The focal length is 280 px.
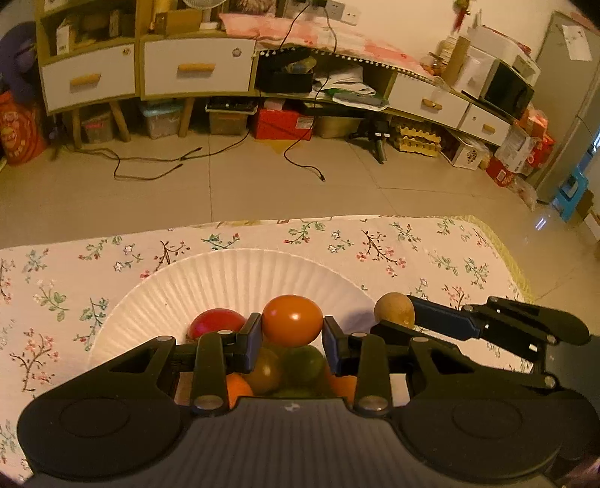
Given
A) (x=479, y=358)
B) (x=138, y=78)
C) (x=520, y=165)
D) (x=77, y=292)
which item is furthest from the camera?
(x=520, y=165)

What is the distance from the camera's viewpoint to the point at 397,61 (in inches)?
32.80

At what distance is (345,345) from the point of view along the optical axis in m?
0.10

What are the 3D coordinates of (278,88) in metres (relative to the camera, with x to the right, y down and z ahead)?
(-0.046, -0.578, 0.837)

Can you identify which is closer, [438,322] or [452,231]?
[438,322]

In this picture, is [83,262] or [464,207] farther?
[464,207]

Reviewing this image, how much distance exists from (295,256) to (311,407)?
0.486 feet

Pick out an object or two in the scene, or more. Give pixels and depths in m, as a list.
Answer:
- orange tomato (291, 320): 0.136 m
- plate (240, 274): 0.194 m

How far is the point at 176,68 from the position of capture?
68.7 centimetres

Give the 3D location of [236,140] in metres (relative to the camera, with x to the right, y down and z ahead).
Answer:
(-0.206, -0.436, 0.968)

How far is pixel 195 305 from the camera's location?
0.587 ft

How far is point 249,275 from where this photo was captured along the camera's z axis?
19.7 centimetres

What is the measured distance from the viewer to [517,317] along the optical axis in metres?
0.13

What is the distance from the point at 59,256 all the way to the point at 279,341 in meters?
0.23

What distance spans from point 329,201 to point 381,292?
64.2cm

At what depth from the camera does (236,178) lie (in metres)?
0.84

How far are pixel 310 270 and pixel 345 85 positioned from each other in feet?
3.18

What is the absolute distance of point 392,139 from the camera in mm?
1170
